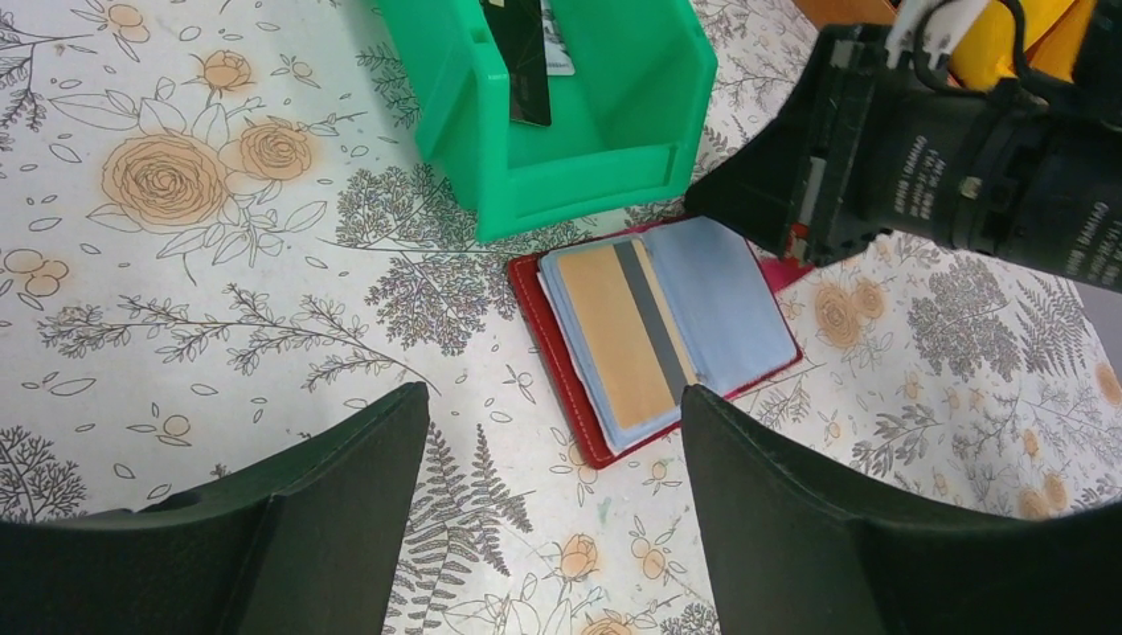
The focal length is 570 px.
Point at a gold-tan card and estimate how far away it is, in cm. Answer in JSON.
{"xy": [637, 349], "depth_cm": 27.4}
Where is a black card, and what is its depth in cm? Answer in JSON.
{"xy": [527, 40], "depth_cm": 30.6}
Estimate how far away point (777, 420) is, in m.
0.319
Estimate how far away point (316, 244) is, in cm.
23.1
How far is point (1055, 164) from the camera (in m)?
0.184
